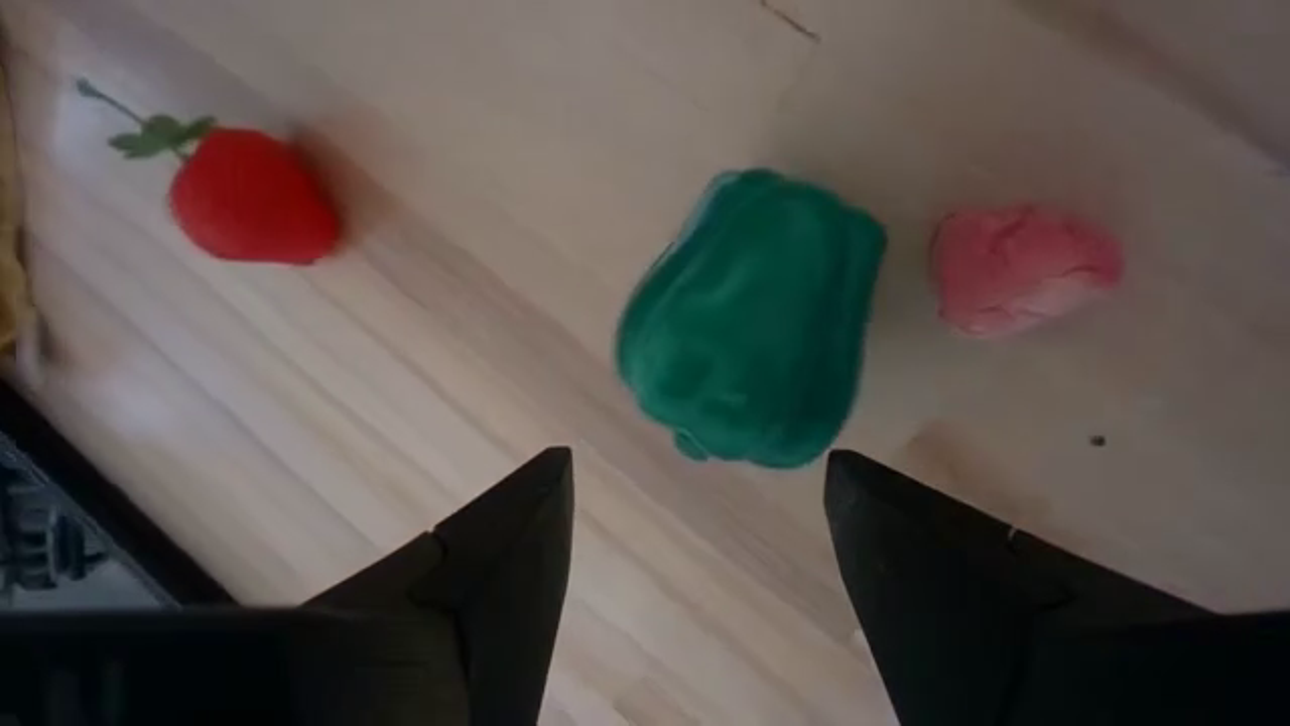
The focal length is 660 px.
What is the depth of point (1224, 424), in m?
0.11
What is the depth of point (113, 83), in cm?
22.6
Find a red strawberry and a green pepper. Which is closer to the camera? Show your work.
Red strawberry: at (254, 196), depth ≈ 18.0 cm
Green pepper: at (756, 313), depth ≈ 10.5 cm
Depths: 10.5 < 18.0
Closer to the camera: green pepper
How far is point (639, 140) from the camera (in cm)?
14.3
